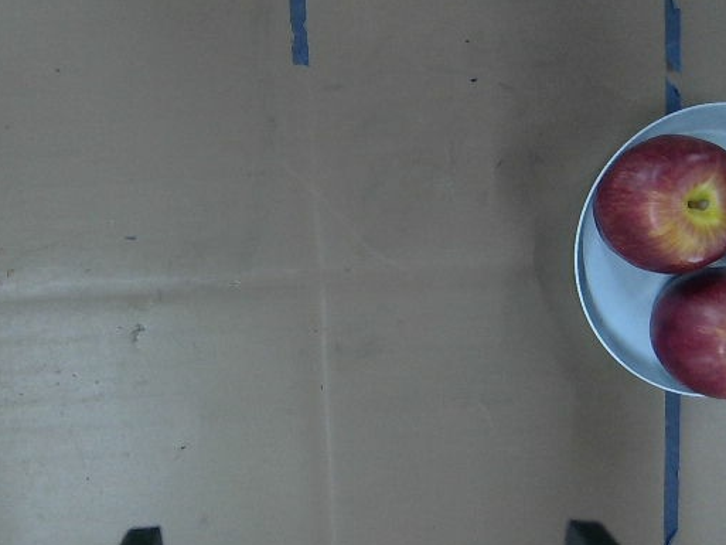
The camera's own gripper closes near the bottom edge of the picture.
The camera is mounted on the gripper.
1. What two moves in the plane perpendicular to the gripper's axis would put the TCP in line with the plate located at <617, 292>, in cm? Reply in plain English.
The in-plane displacement from the gripper axis to the plate located at <617, 292> amounts to 18.2 cm to the right and 3.9 cm up.
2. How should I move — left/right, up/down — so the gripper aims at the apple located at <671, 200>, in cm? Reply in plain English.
About 18.0 cm to the right and 9.4 cm up.
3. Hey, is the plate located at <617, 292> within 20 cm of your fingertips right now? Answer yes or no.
No
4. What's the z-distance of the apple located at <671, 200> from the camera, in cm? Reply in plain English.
I'd say 35.4 cm.
